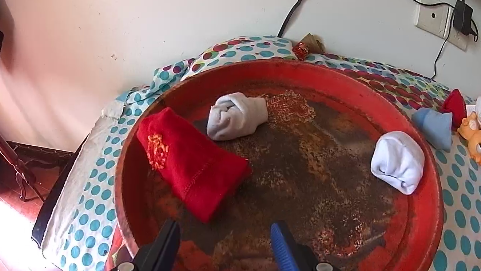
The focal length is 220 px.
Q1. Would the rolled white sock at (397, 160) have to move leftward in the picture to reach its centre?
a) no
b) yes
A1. b

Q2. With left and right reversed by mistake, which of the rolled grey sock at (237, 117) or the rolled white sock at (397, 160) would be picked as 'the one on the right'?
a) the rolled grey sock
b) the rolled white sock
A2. a

